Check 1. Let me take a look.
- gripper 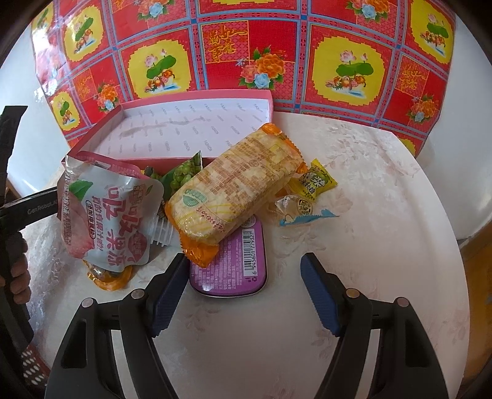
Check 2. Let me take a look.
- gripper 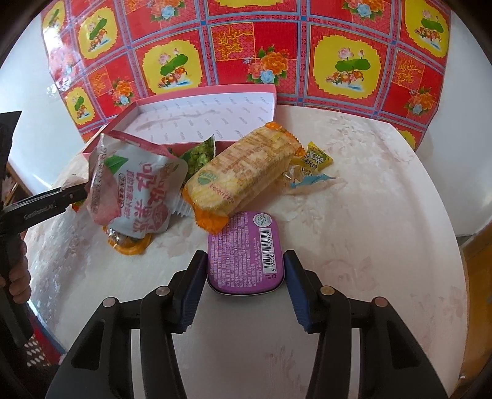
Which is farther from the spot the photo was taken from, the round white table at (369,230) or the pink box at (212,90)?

pink box

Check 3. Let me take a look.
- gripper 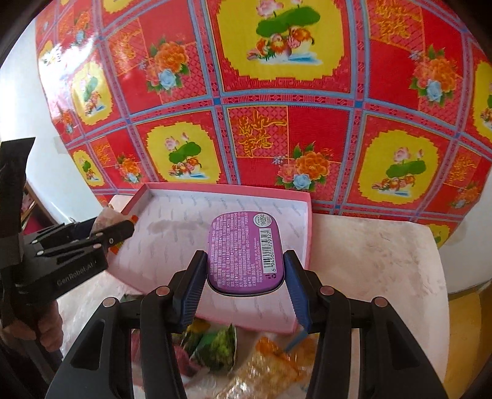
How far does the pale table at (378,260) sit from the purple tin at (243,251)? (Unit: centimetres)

18.3

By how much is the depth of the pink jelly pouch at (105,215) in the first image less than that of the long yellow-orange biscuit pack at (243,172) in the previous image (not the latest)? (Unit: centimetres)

3.6

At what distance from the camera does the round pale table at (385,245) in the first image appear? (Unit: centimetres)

12.1

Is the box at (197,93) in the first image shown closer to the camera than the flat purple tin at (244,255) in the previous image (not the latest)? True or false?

False.

